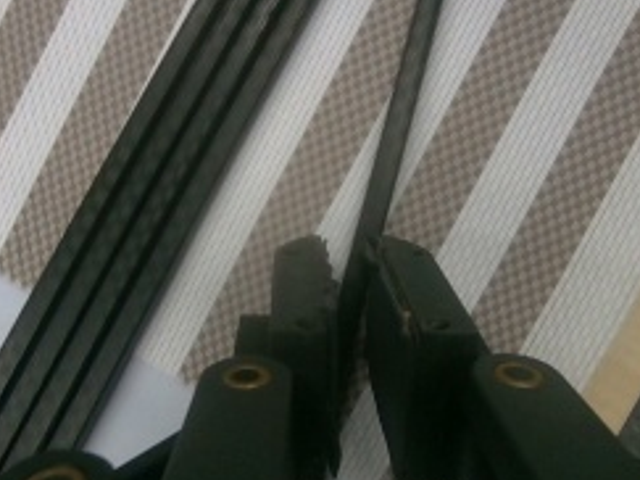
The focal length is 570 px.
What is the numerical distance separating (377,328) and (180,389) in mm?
52

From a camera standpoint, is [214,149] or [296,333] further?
[214,149]

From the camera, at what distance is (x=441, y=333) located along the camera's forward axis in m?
0.070

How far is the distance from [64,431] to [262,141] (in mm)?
71

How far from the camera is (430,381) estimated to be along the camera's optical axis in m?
0.072

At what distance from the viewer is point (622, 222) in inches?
4.45

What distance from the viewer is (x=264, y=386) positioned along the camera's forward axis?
0.215 ft

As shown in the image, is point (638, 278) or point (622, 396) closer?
point (638, 278)

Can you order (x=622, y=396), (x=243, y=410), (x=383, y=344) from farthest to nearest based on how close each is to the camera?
(x=622, y=396) > (x=383, y=344) > (x=243, y=410)

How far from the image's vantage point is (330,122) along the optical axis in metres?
0.115

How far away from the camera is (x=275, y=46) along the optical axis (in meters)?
0.111

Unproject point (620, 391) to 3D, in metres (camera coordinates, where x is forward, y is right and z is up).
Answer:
(0.133, 0.068, -0.035)

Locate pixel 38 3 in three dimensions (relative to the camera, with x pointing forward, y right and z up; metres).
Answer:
(0.117, -0.059, 0.049)

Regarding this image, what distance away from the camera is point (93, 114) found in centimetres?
11.7

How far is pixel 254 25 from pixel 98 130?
3.9cm

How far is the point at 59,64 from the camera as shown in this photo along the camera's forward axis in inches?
4.60

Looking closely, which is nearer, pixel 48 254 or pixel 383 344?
pixel 383 344

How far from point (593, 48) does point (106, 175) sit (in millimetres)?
98

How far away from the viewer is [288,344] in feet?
0.239

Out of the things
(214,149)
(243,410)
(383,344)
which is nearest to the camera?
(243,410)

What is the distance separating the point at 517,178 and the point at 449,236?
1.7 centimetres

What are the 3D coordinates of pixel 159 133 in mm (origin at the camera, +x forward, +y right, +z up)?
(111, -32, 21)
